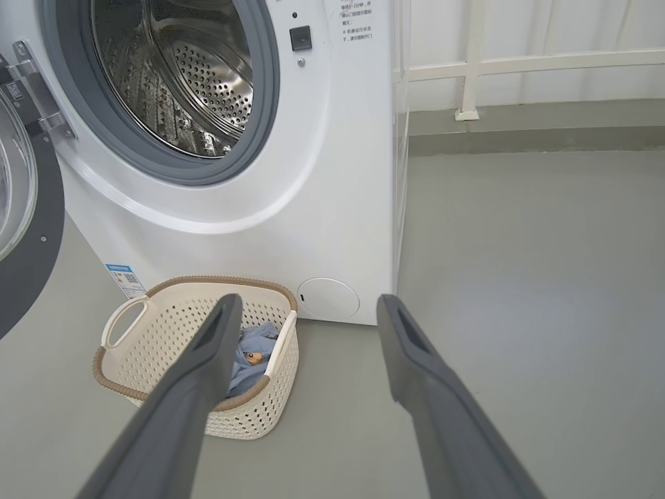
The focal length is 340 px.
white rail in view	Yes.
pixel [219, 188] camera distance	49.3 centimeters.
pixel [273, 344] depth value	50.2 centimeters.
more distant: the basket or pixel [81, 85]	The basket.
